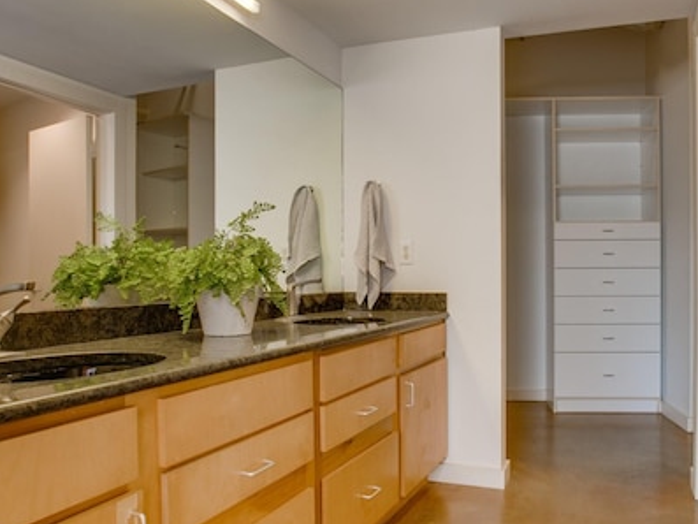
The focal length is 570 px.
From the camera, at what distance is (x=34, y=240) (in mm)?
1629

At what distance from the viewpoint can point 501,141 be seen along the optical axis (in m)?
2.69

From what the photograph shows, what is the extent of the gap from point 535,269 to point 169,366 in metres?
3.66

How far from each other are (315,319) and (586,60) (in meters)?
3.29

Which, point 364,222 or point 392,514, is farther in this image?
point 364,222

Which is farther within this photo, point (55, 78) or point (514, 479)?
point (514, 479)

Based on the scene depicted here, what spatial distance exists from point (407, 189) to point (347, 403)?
134cm

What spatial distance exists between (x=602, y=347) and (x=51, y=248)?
11.3 feet

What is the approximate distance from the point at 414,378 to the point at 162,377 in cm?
139

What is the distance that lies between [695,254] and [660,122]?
72.2 inches

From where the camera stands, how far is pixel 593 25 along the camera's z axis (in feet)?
8.59

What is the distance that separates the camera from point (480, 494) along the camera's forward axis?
8.27 feet

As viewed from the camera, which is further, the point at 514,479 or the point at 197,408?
the point at 514,479

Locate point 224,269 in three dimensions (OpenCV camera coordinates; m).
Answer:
(-0.35, 0.02, 1.72)

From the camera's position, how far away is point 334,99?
2975 millimetres

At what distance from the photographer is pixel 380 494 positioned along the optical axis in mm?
2031

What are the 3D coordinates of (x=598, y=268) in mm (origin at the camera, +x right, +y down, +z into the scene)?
(1770, 43, 3861)

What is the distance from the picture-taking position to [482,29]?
269 cm

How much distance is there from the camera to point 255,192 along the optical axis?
2495 mm

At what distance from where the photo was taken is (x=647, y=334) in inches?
149

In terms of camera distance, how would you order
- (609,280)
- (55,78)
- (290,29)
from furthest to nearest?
(609,280) > (290,29) > (55,78)

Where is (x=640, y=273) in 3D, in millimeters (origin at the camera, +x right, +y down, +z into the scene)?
(2059, 80, 3807)

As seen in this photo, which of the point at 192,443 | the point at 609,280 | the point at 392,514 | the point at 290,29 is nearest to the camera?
the point at 192,443
